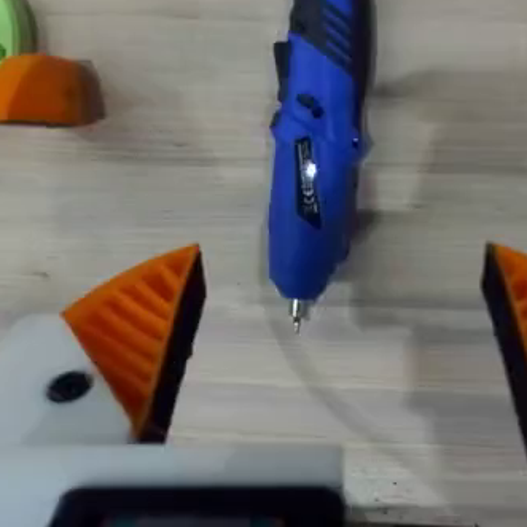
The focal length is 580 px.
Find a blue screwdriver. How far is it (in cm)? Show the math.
Location: (324, 54)
Endpoints: (274, 140), (366, 145)
Size in the image = √((366 − 274)² + (145 − 140)²) = 92 px
Actual size ≈ 5.3 cm
Depth = focal length × actual size / size in the image = 580 × 5.3 / 92 = 33.4 cm
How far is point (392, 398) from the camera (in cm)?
39.1
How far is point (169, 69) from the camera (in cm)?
36.4
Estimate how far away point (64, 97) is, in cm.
33.7
